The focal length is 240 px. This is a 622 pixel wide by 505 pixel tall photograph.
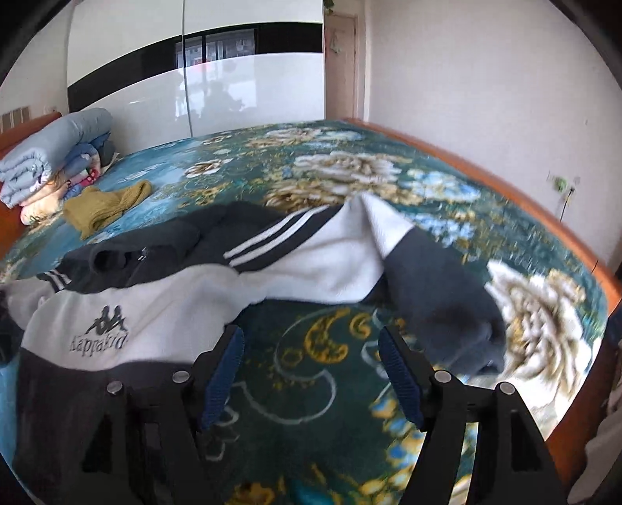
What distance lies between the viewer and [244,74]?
132.0cm

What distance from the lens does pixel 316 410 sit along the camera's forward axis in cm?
15.2

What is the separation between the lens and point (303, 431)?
13.9cm

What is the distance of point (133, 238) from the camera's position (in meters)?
0.258

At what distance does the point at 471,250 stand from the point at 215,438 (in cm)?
37.7

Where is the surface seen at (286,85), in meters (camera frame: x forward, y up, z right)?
(1.457, 1.233, -0.176)

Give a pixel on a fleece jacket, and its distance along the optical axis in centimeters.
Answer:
(154, 303), 21.1 centimeters

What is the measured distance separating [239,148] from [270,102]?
983 millimetres

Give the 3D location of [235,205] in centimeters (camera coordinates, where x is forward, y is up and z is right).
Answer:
(33.7, 6.9, -10.9)

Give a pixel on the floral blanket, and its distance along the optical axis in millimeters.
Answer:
(311, 162), 618 millimeters

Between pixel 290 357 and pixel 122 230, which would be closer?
pixel 290 357

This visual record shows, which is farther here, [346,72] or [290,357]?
[346,72]

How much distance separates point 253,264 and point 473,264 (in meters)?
0.281

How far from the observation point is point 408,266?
19.6 cm

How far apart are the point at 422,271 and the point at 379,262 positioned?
0.045 meters

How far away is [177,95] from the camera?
1.244 m

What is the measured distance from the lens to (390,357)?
92mm

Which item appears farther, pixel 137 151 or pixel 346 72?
pixel 346 72

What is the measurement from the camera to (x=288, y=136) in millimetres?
943
